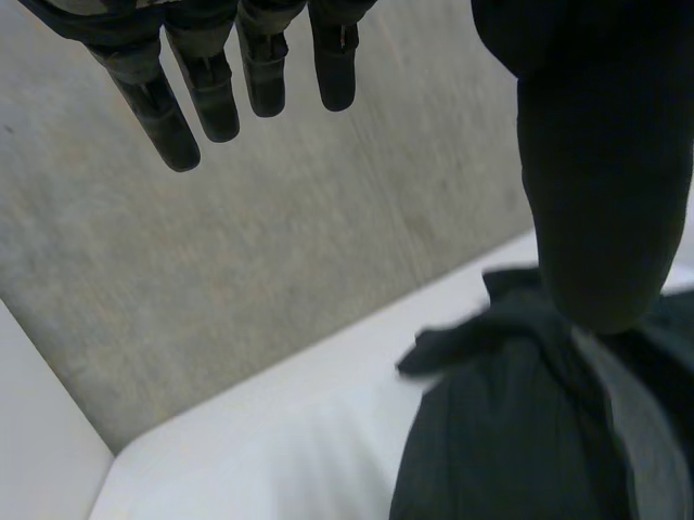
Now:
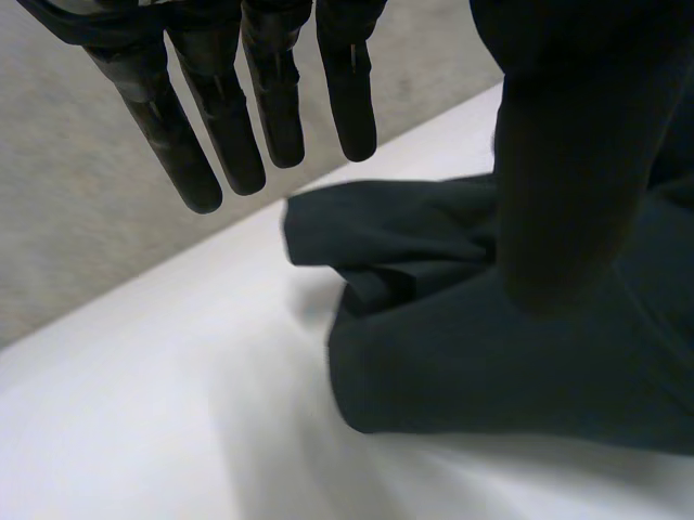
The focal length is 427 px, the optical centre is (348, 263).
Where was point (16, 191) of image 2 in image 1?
[171, 300]
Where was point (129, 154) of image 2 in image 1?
[261, 268]
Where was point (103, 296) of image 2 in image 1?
[228, 391]
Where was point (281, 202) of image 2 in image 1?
[388, 308]
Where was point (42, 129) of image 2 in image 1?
[196, 250]
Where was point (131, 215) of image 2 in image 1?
[258, 320]
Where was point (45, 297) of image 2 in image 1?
[182, 389]
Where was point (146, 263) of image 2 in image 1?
[266, 362]
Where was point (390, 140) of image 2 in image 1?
[495, 248]
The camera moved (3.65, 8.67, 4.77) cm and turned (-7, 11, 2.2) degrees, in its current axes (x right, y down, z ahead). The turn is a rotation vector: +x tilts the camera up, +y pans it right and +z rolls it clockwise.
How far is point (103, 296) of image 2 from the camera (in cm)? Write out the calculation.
Match in image 1: (228, 391)
Lens distortion: small
With the camera's turn undone = (228, 391) rotated by (7, -11, -2.2) degrees = (143, 349)
Shift in y = 349 - 296 = 53 px
Pixels from centre = 349 - 263 = 86 px
Depth = (focal length · move down - pixels from centre · move ahead) / shift = (427 · 8.67 - 86 · 4.77) / 53 = (3702.09 - 410.22) / 53 = 3291.87 / 53 = 62.1 cm
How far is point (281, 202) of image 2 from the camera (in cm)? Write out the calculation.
Match in image 1: (388, 308)
Lens distortion: small
With the camera's turn undone = (388, 308) rotated by (7, -11, -2.2) degrees = (306, 256)
Shift in y = 256 - 202 = 54 px
Pixels from centre = 256 - 263 = -7 px
Depth = (focal length · move down - pixels from centre · move ahead) / shift = (427 · 8.67 - (-7) · 4.77) / 54 = (3702.09 - (-33.39)) / 54 = 3735.48 / 54 = 69.2 cm
